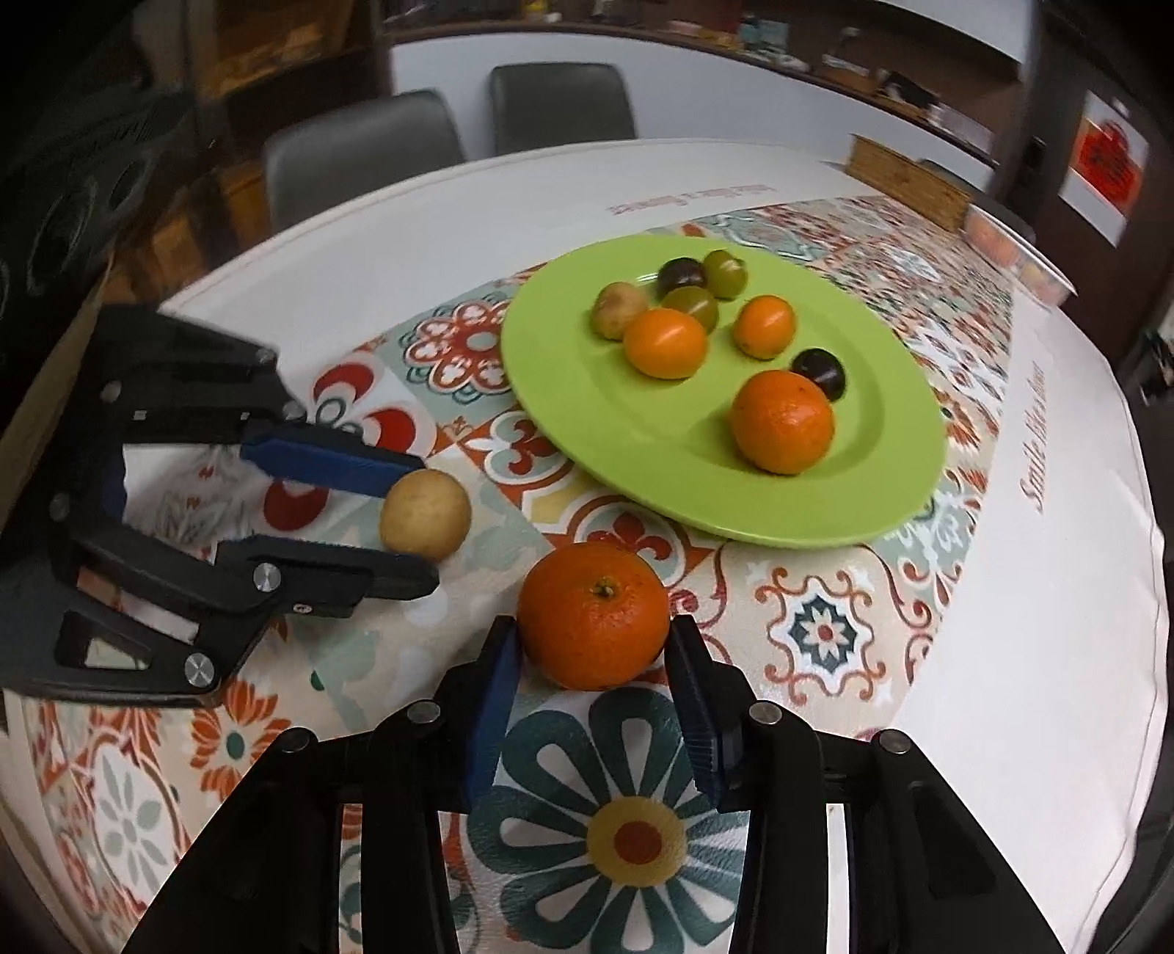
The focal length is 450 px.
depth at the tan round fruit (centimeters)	11.7
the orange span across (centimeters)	3.8
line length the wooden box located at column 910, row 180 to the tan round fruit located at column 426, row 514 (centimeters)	98.0
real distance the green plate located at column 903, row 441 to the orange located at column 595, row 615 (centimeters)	16.6
